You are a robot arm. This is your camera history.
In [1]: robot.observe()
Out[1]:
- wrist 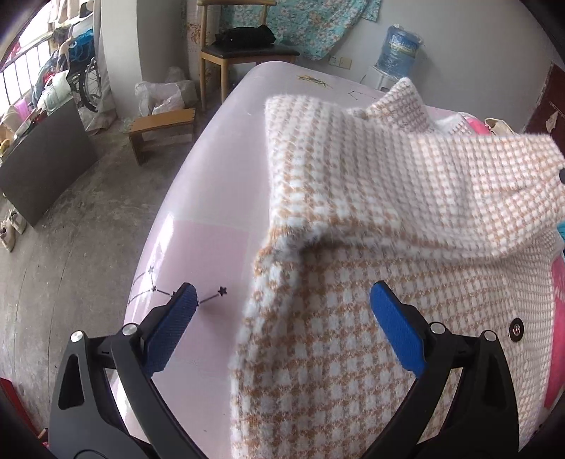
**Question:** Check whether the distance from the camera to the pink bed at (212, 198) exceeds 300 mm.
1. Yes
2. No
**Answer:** 2

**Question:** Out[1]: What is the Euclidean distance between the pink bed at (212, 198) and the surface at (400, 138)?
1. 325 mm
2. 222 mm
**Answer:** 2

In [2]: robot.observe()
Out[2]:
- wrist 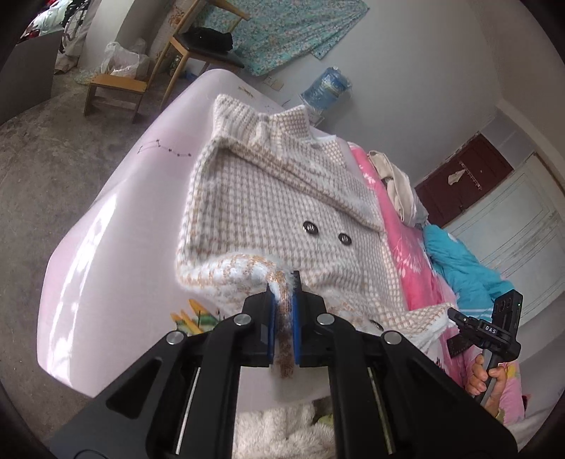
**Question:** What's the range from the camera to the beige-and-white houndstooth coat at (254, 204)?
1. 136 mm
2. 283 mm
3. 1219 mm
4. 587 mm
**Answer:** 2

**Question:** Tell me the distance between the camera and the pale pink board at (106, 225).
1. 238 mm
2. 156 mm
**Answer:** 2

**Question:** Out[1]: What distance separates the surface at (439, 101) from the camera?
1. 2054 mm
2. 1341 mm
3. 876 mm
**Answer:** 2

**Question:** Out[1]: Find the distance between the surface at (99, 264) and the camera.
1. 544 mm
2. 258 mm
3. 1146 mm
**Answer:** 1

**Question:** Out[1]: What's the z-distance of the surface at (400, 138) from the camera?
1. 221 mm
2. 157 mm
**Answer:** 1

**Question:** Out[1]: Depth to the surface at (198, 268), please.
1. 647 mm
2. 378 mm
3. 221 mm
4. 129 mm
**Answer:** 4

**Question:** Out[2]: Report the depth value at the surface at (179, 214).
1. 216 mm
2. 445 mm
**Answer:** 1

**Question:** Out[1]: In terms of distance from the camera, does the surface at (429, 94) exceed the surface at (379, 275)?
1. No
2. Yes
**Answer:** 2

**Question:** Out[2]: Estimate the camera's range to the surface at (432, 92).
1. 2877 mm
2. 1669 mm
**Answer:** 2

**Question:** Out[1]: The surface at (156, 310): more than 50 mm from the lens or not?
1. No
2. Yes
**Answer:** 2

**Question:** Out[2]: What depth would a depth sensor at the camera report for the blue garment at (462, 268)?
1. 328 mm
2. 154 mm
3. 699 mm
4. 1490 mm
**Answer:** 3

